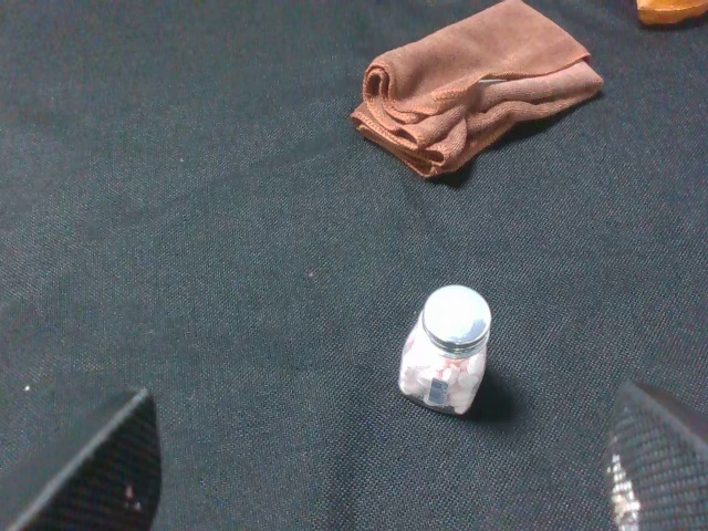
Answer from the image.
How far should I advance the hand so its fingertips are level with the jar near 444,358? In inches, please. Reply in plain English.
In the pointing direction, the distance still to close between the jaws and the jar near 444,358 is 6.6 in.

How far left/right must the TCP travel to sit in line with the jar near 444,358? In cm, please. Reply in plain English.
The off-center distance of the jar near 444,358 from the gripper centerline is 3.7 cm right.

